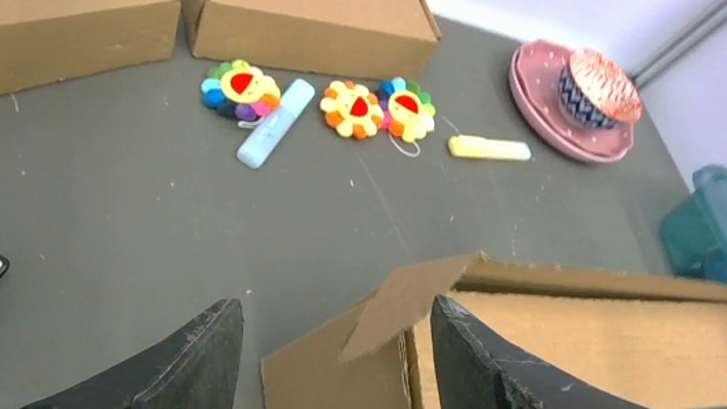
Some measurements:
Which side of the box at (11, 2) would you tap to send it toward the middle of the picture, right or left? Return JSON.

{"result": "left"}

If every pixel's x were replaced by width minus x, which side would the box at (11, 2) land on, left or right? Return JSON.

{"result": "right"}

